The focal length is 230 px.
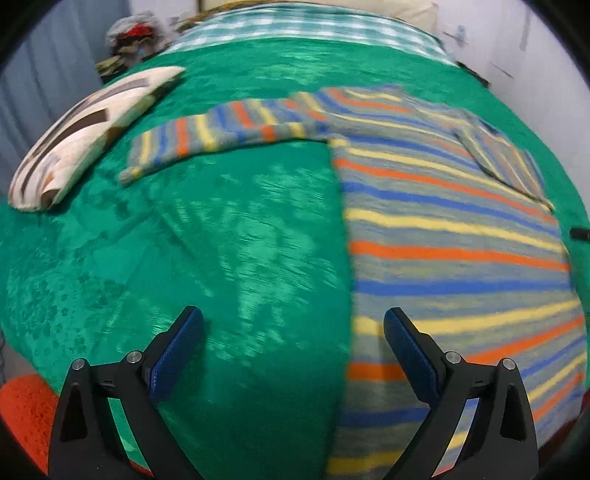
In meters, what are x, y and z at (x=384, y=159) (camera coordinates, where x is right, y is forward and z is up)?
(0.086, 0.191, 0.078)

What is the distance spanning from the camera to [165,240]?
5.77 inches

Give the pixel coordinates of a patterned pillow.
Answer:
(85, 133)

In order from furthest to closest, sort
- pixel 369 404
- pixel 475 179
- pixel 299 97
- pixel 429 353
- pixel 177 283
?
pixel 299 97 → pixel 475 179 → pixel 177 283 → pixel 369 404 → pixel 429 353

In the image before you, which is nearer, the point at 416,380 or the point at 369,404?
the point at 416,380

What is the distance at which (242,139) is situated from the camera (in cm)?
19.8

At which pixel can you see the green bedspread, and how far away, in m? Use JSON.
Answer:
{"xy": [221, 240], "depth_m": 0.146}

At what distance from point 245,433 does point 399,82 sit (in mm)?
549

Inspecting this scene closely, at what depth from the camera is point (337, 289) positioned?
129 mm

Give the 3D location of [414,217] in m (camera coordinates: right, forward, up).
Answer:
(0.094, 0.156, 0.019)

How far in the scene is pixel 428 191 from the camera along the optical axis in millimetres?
171

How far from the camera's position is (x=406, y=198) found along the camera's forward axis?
16.5cm

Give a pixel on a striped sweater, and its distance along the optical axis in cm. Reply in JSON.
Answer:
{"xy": [442, 229], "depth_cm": 15.0}

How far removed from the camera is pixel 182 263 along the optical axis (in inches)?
5.38

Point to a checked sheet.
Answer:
(295, 29)

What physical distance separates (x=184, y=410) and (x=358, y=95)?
1.238 feet

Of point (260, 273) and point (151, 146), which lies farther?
point (151, 146)

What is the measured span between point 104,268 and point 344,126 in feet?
0.859

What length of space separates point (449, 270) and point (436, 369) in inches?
3.94

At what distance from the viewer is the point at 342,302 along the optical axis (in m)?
0.125

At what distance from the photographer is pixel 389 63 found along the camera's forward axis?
1.458ft
